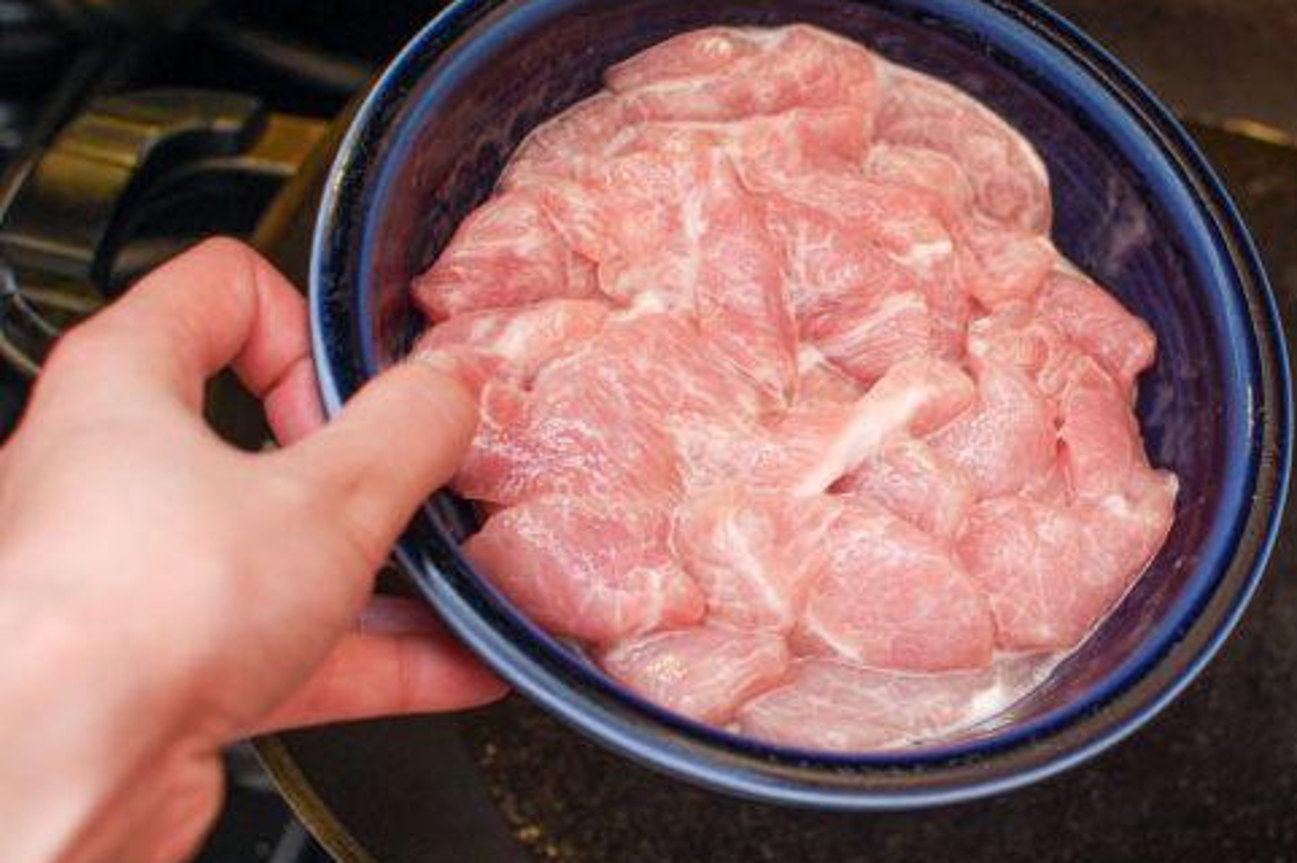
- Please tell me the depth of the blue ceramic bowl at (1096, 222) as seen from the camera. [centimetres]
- That's 40.8 cm.
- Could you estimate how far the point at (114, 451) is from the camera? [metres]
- 0.308 m.
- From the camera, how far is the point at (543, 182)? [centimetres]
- About 38.8 cm.
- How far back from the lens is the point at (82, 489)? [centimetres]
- The camera is 30.3 cm from the point at (82, 489).
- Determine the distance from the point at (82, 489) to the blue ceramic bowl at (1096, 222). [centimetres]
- 17.7 cm
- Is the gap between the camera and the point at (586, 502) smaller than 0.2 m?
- no
